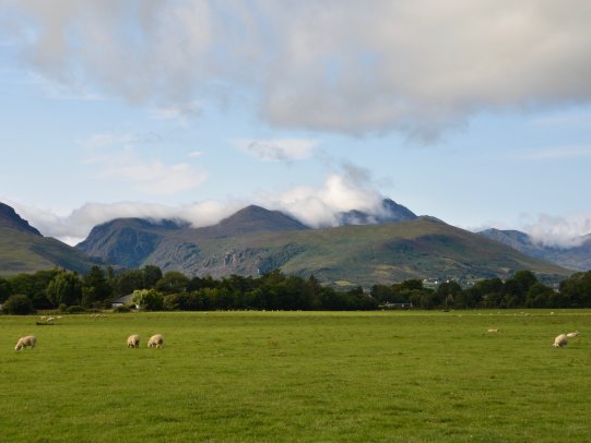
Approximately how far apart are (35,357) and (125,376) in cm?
1277

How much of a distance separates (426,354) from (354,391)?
15773 mm

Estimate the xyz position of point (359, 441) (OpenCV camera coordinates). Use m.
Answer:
(1.80, 6.15, 17.88)

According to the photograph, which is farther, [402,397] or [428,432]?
[402,397]

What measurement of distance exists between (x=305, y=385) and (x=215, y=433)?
874 cm

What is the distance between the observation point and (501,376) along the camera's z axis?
29637 millimetres

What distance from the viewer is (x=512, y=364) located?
34.1 meters

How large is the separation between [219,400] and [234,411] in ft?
6.73

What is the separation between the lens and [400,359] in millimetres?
37007

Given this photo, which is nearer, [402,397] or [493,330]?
[402,397]

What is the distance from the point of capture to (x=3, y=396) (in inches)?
995

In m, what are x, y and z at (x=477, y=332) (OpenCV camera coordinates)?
(18.28, 11.12, 63.81)

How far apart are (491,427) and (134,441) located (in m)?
10.6

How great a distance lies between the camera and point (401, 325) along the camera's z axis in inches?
3115

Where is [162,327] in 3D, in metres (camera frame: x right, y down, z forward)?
(-16.19, 12.96, 78.19)

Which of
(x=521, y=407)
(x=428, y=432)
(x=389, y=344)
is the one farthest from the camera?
(x=389, y=344)

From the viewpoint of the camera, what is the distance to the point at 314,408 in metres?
22.2

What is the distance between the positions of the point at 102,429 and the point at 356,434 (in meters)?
7.68

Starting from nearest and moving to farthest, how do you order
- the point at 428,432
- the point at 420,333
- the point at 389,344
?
the point at 428,432 < the point at 389,344 < the point at 420,333

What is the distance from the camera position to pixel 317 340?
52.1 m

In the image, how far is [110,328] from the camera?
247 ft

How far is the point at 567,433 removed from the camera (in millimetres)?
18710
